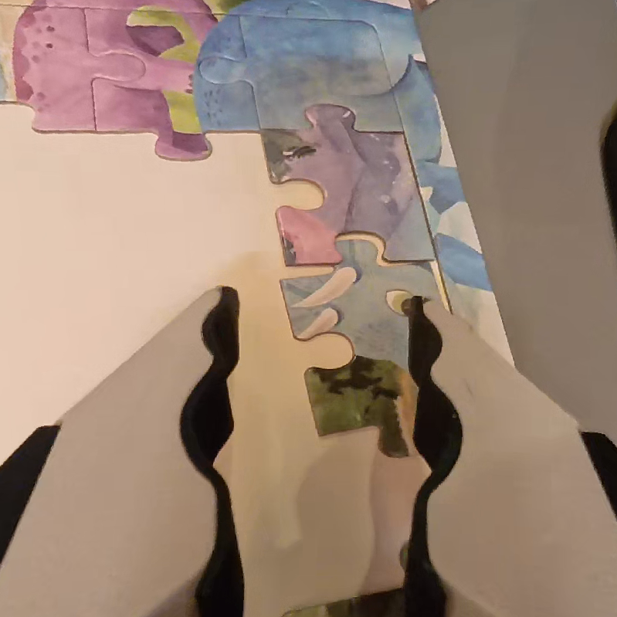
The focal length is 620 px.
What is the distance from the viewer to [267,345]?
169mm

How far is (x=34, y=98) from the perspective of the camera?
18.6 cm

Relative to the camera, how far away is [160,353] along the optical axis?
112 millimetres

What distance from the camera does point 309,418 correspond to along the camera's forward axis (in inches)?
6.38

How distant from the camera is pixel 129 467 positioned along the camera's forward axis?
0.282 feet

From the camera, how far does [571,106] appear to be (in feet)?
0.75

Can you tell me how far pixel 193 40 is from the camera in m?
0.21

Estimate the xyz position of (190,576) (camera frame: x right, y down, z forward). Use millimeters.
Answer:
(-13, 31, 70)

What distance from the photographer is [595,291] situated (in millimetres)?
197

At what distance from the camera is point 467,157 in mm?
209

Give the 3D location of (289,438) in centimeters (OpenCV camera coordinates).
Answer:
(-0.4, 3.4, 15.9)

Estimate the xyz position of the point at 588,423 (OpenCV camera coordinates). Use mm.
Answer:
(83, 35, 177)

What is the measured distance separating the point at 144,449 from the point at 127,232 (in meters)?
0.10
